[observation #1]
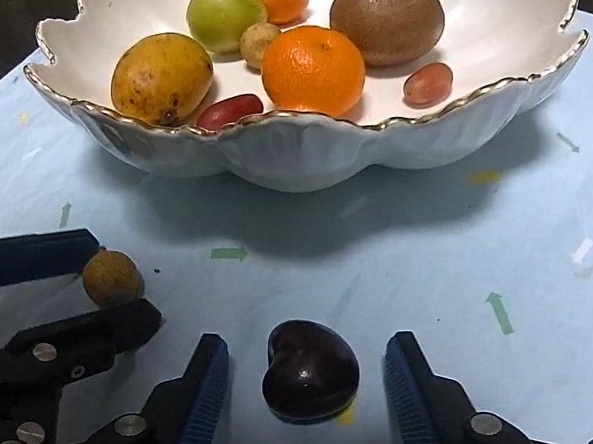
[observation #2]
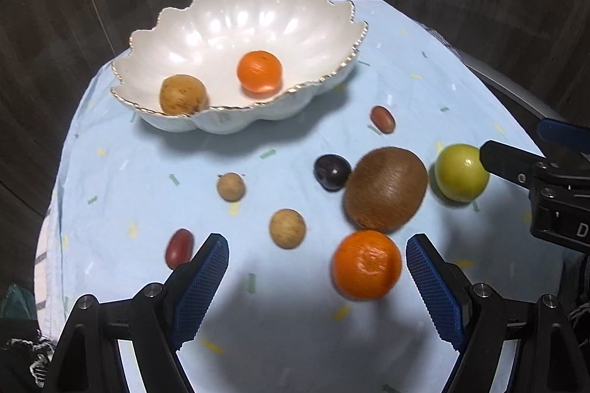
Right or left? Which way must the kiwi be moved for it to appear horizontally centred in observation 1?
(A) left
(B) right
(A)
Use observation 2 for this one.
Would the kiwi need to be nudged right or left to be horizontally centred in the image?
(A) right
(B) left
(B)
